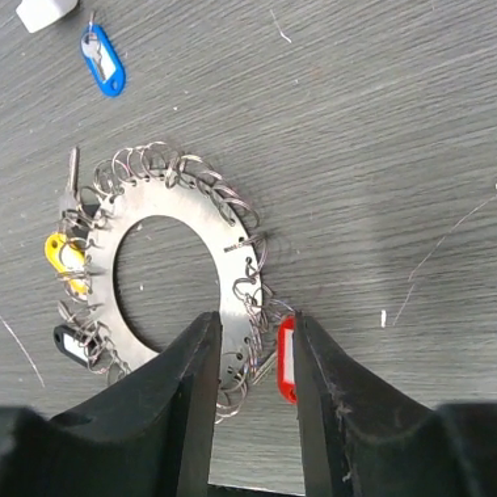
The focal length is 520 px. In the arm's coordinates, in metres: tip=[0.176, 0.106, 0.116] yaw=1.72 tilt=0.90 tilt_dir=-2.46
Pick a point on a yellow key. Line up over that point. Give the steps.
Yellow key: at (64, 257)
Spot straight below the gripper: (385, 275)
Error right in the image ≈ -0.223 m
Error up in the image ≈ -0.004 m
Image right, in the arm's axes = (cos(yaw), sin(yaw)) = (cos(1.72), sin(1.72)) = (-0.149, 0.989)
Image up, in the arm's axes = (-sin(yaw), cos(yaw)) = (-0.989, -0.149)
Move = error right × image right + error up × image up = -0.223 × (-0.149, 0.989) + (-0.004) × (-0.989, -0.149) = (0.037, -0.220) m
Target = tip + move = (0.176, 0.106) + (0.037, -0.220) = (0.213, -0.114) m
Distance to move = √(0.037² + (-0.220)²) = 0.223 m
Lined up before the move (within 0.02 m)? 0.223 ≥ 0.02, so no
